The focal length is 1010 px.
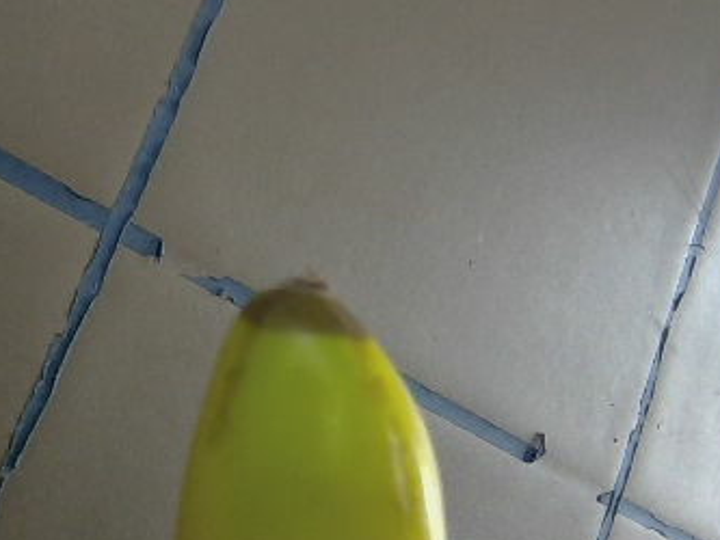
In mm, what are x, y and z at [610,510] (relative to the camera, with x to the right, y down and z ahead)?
(152, 148, 646)

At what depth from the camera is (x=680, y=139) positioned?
665 millimetres

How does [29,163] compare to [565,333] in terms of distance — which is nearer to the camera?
[29,163]

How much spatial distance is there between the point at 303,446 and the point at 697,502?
57.3 cm

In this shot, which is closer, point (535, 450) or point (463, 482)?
point (463, 482)

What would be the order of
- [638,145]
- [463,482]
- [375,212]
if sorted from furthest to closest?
1. [638,145]
2. [463,482]
3. [375,212]

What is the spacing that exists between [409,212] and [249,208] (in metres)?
0.099

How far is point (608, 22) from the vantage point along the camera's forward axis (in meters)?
0.604

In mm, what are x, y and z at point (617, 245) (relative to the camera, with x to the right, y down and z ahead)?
(153, -15, 628)

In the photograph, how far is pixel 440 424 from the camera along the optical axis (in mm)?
533

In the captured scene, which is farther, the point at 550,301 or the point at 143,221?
the point at 550,301

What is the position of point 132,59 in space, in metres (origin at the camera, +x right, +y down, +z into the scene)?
(-0.090, -0.084, 0.393)

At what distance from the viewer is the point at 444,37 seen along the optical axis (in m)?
0.512

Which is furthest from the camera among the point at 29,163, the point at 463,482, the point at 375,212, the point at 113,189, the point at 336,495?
the point at 463,482

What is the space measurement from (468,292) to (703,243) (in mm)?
230

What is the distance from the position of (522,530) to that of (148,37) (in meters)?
0.354

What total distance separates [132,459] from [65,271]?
85 mm

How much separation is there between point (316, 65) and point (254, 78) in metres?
0.037

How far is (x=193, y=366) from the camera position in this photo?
1.398ft

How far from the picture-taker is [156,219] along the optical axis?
406mm

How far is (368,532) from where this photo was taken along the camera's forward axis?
20.3cm

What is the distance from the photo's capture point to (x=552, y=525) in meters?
0.608

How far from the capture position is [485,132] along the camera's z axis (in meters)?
0.540
